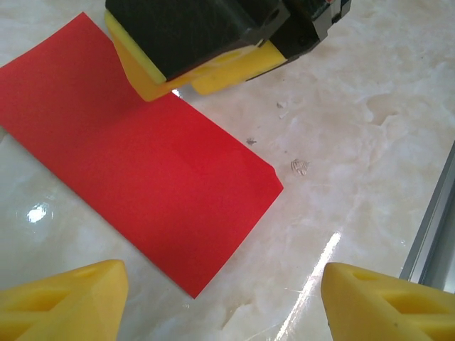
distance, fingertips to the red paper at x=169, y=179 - 109 mm.
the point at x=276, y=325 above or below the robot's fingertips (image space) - Below.
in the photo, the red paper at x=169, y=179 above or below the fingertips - Above.
